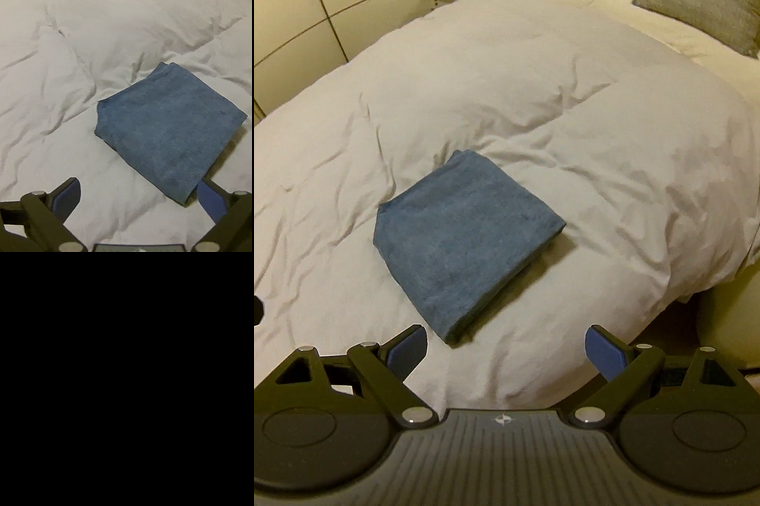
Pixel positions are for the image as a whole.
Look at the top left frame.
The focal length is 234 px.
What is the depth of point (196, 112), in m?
0.48
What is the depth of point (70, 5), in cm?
68.8
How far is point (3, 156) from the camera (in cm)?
47.1
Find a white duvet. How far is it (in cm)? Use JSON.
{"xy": [49, 51], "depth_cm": 63.4}
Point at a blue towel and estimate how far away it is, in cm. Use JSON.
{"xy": [169, 125], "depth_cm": 47.9}
